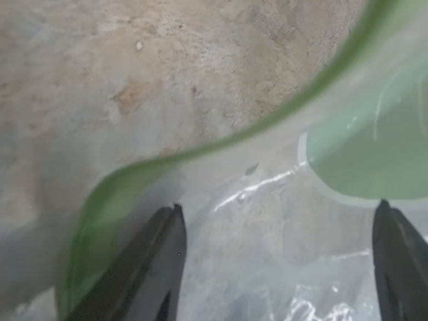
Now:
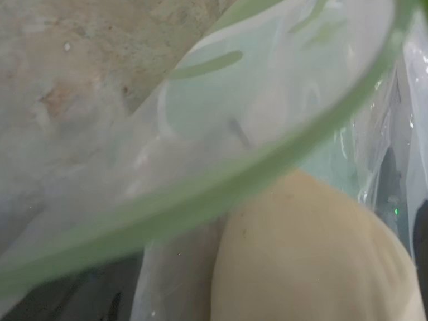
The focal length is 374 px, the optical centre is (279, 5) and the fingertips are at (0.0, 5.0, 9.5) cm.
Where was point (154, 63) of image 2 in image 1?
[223, 62]
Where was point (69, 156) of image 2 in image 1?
[138, 154]
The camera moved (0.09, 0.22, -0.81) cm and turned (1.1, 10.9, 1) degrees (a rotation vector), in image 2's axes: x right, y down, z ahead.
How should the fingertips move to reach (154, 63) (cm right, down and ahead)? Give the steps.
Same point in image 1: (223, 62)
Lens distortion: small
Without the rotation = (223, 62) rotated by (-1.1, -10.9, -1) degrees = (148, 74)
Disparity in y = 74 - 63 = 11 px
Pixels from centre = 74 - 5 = 69 px
Depth = (focal length · move down - pixels from centre · move ahead) / disparity = (374 · 0.22 - 69 · (-0.81)) / 11 = (82.28 - (-55.89)) / 11 = 138.17 / 11 = 12.6 cm
Right of the camera = (x - centre x) · depth / focal length = (154 - 279) · 12.6 / 374 = -4.2 cm
Down from the camera = (y - centre y) · depth / focal length = (63 - 5) · 12.6 / 374 = 2.0 cm
Offset = (right, down, depth) - fingertips = (-4.2, 2.0, 12.6) - (0.0, 5.0, 9.5) = (-4.2, -3.0, 3.1) cm
Would closing now pinch that exact spot? no
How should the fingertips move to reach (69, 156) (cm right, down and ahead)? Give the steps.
Same point in image 1: (138, 154)
Lens distortion: small
Without the rotation = (138, 154) rotated by (-1.1, -10.9, -1) degrees = (51, 181)
Disparity in y = 181 - 156 = 25 px
Pixels from centre = 181 - 5 = 176 px
Depth = (focal length · move down - pixels from centre · move ahead) / disparity = (374 · 0.22 - 176 · (-0.81)) / 25 = (82.28 - (-142.56)) / 25 = 224.84 / 25 = 9.0 cm
Right of the camera ≈ -5.0 cm
Down from the camera ≈ 3.4 cm
Offset = (right, down, depth) - fingertips = (-5.0, 3.4, 9.0) - (0.0, 5.0, 9.5) = (-5.0, -1.6, -0.5) cm
Would closing now pinch that exact spot? no
